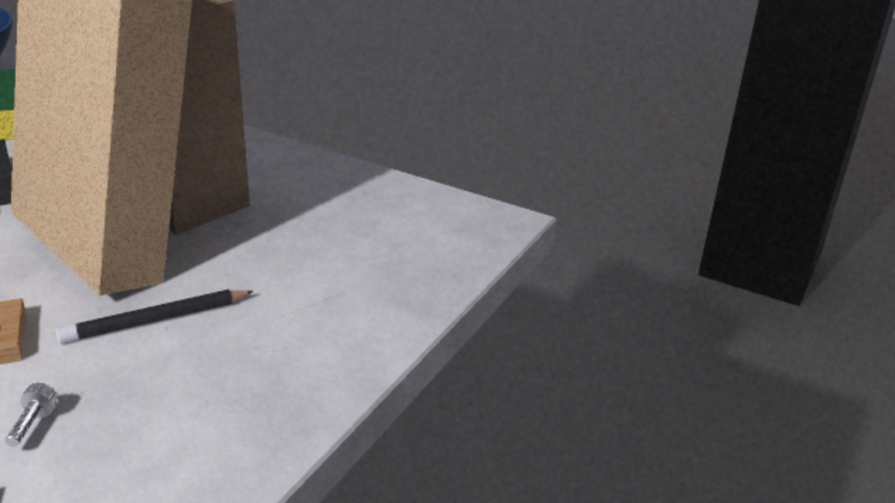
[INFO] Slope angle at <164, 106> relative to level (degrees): 90
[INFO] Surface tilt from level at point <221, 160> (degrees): 90
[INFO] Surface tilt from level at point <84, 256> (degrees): 77
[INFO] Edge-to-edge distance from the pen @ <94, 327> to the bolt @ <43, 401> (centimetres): 5.4
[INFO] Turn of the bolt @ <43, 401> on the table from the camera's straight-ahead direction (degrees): 1
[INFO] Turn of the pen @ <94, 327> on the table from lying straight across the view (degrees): 27
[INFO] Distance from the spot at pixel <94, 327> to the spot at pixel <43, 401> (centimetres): 7.3
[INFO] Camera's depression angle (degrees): 32
